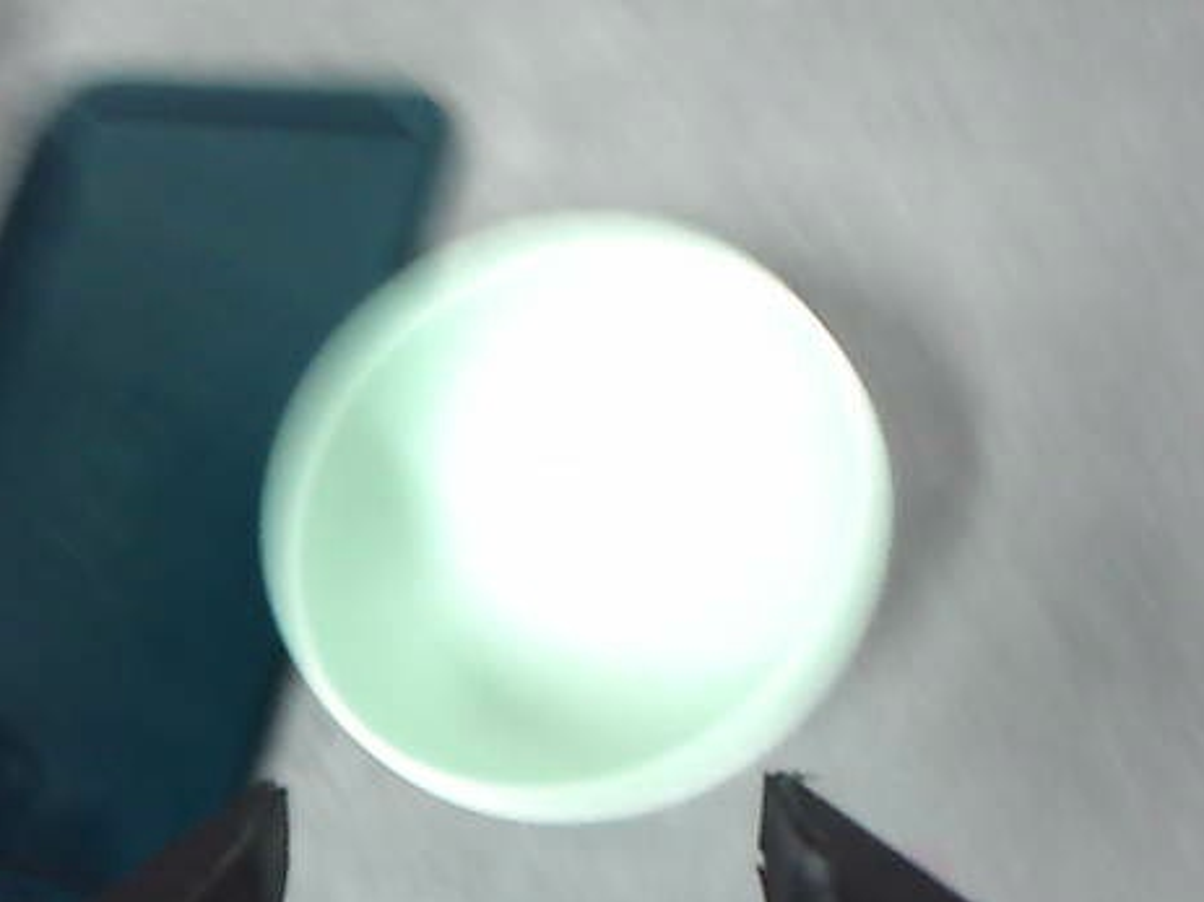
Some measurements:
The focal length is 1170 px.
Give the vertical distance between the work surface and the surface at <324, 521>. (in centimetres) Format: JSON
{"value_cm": 3.7}
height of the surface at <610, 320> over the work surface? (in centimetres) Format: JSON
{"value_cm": 2.0}
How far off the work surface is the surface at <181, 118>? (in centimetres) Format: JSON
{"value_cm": 0.0}
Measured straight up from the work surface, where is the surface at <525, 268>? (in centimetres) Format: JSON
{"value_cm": 3.9}
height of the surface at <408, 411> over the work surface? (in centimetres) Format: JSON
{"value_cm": 2.2}
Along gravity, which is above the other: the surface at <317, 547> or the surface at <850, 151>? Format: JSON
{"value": "surface at <317, 547>"}
